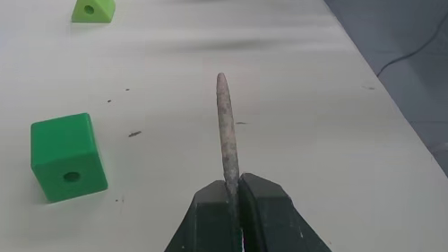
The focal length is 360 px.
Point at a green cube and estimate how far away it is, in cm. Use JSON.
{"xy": [67, 156], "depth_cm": 15.5}
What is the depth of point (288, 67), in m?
0.250
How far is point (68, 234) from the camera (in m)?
0.159
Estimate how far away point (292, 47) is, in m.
0.267
